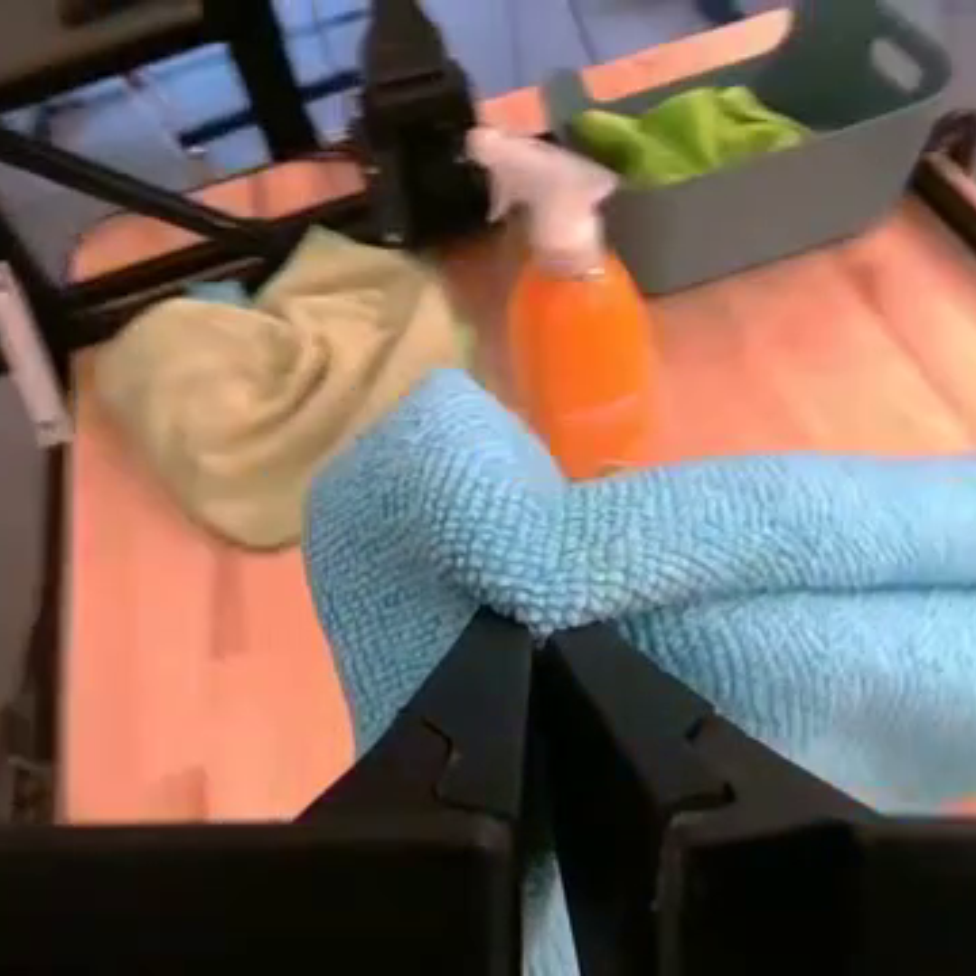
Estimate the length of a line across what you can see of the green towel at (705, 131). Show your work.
Actual size ≈ 14.9 cm
Edge pixels: (592, 154), (786, 116)
Apparent size = √((786 − 592)² + (154 − 116)²) = 198 px
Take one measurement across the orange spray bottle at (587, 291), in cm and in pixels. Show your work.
Actual size ≈ 6.7 cm
Edge pixels: (510, 307), (633, 283)
Apparent size = √((633 − 510)² + (307 − 283)²) = 125 px
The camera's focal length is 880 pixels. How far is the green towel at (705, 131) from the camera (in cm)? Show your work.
Depth = focal length × actual size / apparent size = 880 × 14.9 / 198 = 66.2 cm
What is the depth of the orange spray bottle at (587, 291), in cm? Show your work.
Depth = focal length × actual size / apparent size = 880 × 6.7 / 125 = 47.2 cm
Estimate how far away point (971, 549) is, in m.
0.129
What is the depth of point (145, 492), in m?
0.683
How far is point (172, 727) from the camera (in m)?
0.561
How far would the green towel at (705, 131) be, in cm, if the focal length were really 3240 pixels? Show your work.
Depth = focal length × actual size / apparent size = 3240 × 14.9 / 198 = 243.8 cm
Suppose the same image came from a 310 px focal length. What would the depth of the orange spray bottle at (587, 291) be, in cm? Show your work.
Depth = focal length × actual size / apparent size = 310 × 6.7 / 125 = 16.6 cm
